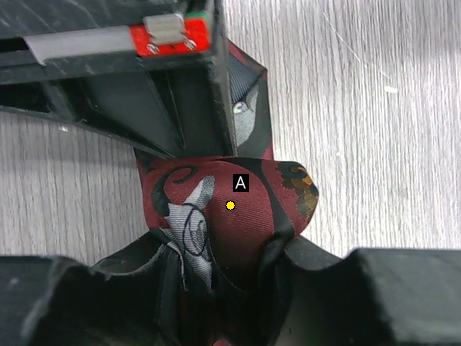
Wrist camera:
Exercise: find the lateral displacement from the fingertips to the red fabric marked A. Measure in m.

0.003 m right

